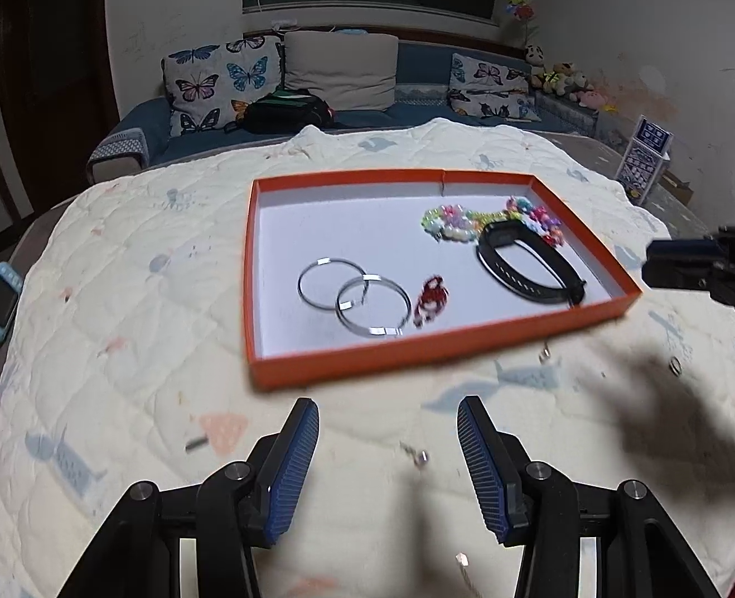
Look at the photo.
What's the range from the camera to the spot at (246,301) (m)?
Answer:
0.189m
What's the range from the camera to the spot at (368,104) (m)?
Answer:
1.598m
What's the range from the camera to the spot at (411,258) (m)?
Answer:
0.265m
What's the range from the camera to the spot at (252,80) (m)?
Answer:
1.375m
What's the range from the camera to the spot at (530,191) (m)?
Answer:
0.350m
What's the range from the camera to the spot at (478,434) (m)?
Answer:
0.090m
